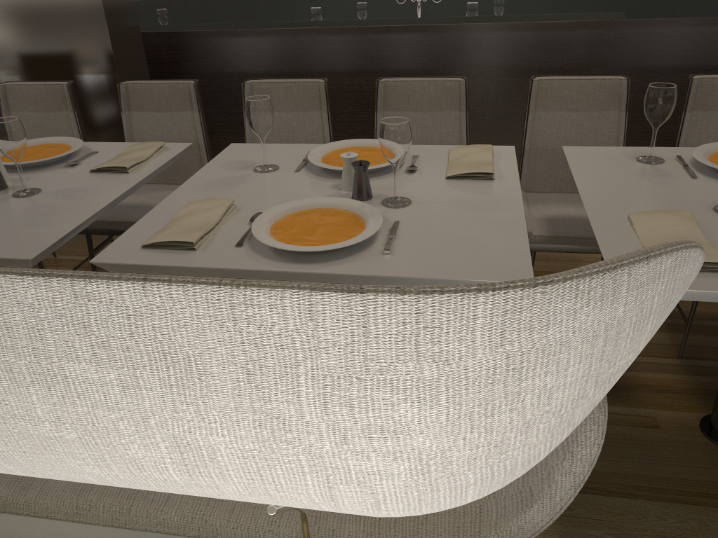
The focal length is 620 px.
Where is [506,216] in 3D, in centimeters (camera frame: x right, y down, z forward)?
(38, -7, 158)

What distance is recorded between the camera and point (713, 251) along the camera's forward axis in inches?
51.7

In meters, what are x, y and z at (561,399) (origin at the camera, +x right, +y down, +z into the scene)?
(0.23, 0.18, 0.70)

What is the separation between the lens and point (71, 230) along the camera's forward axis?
1.63 m

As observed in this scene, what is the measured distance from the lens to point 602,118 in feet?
7.78

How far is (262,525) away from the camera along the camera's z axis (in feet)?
3.81

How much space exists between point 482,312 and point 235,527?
0.80 m

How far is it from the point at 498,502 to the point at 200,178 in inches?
51.1

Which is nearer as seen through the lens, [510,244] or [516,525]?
[516,525]

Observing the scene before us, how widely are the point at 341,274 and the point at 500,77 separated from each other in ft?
7.89

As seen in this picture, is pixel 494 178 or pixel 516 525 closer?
pixel 516 525

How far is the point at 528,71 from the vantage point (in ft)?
11.0

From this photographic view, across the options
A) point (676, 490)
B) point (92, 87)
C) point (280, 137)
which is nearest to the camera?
point (676, 490)

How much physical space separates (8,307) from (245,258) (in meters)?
0.74

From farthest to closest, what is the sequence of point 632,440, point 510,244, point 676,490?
point 632,440, point 676,490, point 510,244

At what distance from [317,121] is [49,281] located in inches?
78.1

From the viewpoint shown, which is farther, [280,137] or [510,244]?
[280,137]

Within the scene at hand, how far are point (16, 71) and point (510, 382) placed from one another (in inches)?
134

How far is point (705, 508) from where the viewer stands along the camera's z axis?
166cm

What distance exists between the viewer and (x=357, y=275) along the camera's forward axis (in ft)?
4.40

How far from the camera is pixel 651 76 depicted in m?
3.26

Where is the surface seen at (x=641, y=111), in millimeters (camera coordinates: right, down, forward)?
(1518, -707, 3342)

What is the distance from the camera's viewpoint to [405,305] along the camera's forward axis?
614mm
